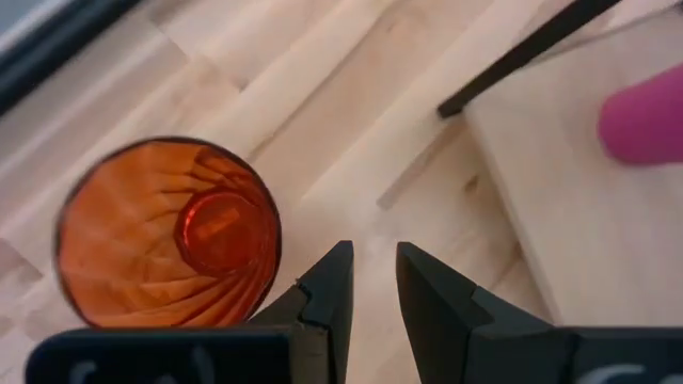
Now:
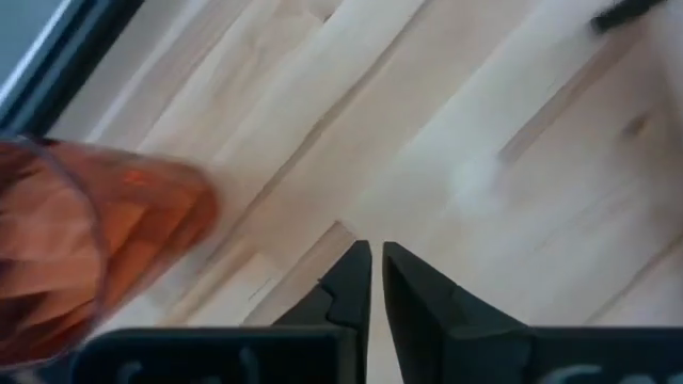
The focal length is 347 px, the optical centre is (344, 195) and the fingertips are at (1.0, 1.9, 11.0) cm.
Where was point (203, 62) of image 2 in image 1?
[126, 117]
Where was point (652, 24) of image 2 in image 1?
[468, 118]
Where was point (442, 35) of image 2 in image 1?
[335, 107]
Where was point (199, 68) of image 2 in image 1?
[122, 122]
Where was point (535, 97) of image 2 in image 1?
[403, 159]
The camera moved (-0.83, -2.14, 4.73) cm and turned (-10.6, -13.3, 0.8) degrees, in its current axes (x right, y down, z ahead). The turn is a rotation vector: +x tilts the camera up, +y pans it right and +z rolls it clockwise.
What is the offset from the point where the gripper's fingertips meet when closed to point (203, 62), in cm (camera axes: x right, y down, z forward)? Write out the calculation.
In image 1: (126, 117)
Lens distortion: small, but there's too little parallax to triangulate reliably
Estimated depth ≈ 24.9 cm
Right of the camera ≈ -10.2 cm
Down from the camera ≈ -9.7 cm
From the fingertips = (right, down, depth) - fingertips = (-10.2, -9.7, 24.9) - (1.0, 1.9, 11.0) = (-11.2, -11.6, 13.9) cm
Between the fingers? no
